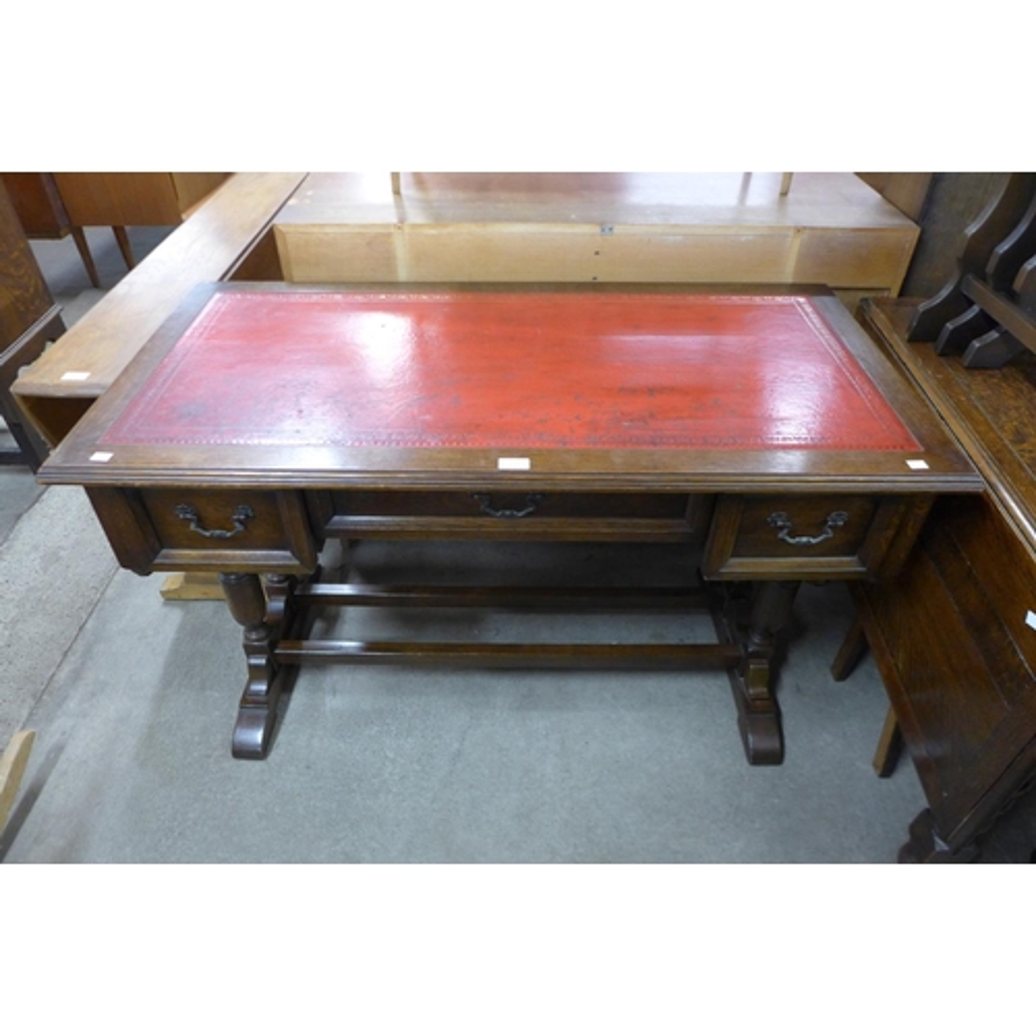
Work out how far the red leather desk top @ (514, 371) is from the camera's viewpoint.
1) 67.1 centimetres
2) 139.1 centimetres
2
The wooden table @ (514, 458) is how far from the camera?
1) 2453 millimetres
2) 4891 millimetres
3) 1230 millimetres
3
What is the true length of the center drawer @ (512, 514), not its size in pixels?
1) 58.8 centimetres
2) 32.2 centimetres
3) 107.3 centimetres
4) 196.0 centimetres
1
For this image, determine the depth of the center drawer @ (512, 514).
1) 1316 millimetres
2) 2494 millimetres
1
